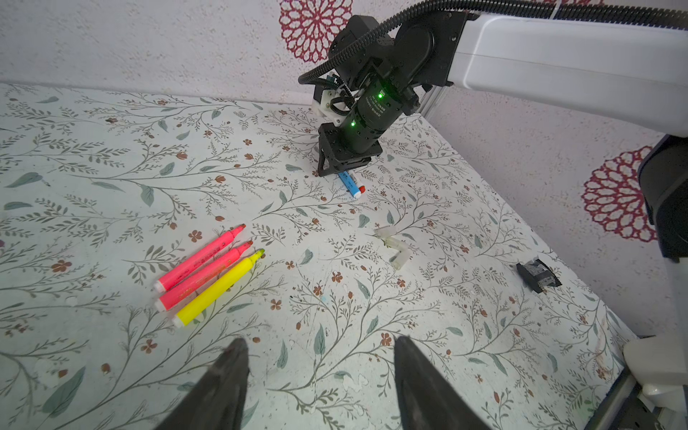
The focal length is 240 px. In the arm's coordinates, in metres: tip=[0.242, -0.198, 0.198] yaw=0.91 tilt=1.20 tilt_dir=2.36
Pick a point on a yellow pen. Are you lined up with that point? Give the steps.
Yellow pen: at (223, 284)
Going straight down, the gripper lands at: (261, 404)
Gap right in the picture ~ -0.061 m
Gap up in the picture ~ 0.105 m
Picture right, in the arm's axes = (cos(yaw), sin(yaw)) = (cos(0.91), sin(0.91)) = (0.614, 0.790)
Picture up, in the arm's axes = (-sin(yaw), cos(yaw)) = (-0.790, 0.614)
Move = gap right * picture right + gap up * picture up = -0.061 * (0.614, 0.790) + 0.105 * (-0.790, 0.614) = (-0.120, 0.016) m
Target = tip + move = (0.242, -0.198) + (-0.120, 0.016) = (0.122, -0.182) m
Length of the move = sqrt((-0.120)**2 + 0.016**2) = 0.121 m
Lined up (within 0.02 m)? 0.121 >= 0.02, so no
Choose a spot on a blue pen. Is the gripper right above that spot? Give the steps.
Blue pen: at (345, 180)
Going straight down, the gripper lands at: (261, 404)
Gap right in the picture ~ 0.107 m
Gap up in the picture ~ 0.329 m
Picture right, in the arm's axes = (cos(yaw), sin(yaw)) = (cos(0.91), sin(0.91)) = (0.614, 0.790)
Picture up, in the arm's axes = (-sin(yaw), cos(yaw)) = (-0.790, 0.614)
Move = gap right * picture right + gap up * picture up = 0.107 * (0.614, 0.790) + 0.329 * (-0.790, 0.614) = (-0.194, 0.287) m
Target = tip + move = (0.242, -0.198) + (-0.194, 0.287) = (0.048, 0.089) m
Length of the move = sqrt((-0.194)**2 + 0.287**2) = 0.346 m
Lined up (within 0.02 m)? 0.346 >= 0.02, so no
